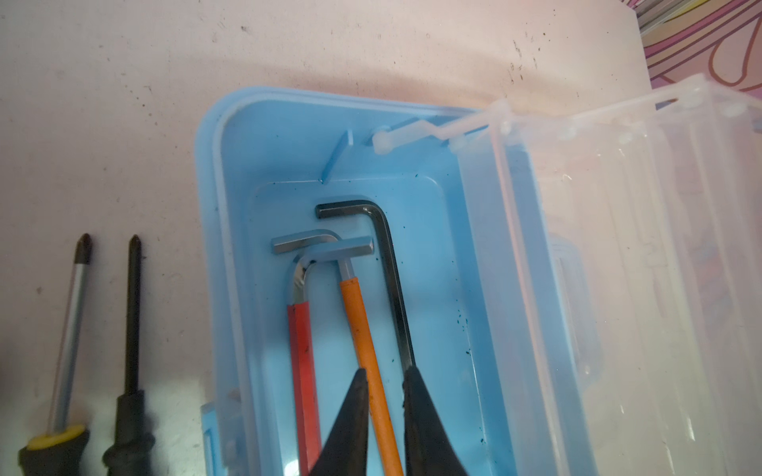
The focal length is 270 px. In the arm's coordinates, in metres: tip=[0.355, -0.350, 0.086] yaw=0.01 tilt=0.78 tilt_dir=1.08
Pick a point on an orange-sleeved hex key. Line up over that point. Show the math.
Orange-sleeved hex key: pixel (292, 242)
Going straight down, the gripper lands at: (328, 350)
Gap right in the image ≈ -0.024 m
Gap up in the image ≈ 0.057 m
Image right, in the arm's axes = (cos(yaw), sin(yaw)) = (cos(0.01), sin(0.01)) = (1.000, 0.010)
Image up, in the arm's axes = (-sin(yaw), cos(yaw)) = (-0.010, 1.000)
Move = gap right × image right + gap up × image up = -0.024 × (1.000, 0.010) + 0.057 × (-0.010, 1.000) = (-0.025, 0.057) m
New position = tip + move = (0.355, -0.350) + (-0.025, 0.057) = (0.330, -0.293) m
Distance to move = √((-0.025)² + 0.057²) = 0.062 m
Lined up before the move (within 0.02 m)? 0.062 ≥ 0.02, so no
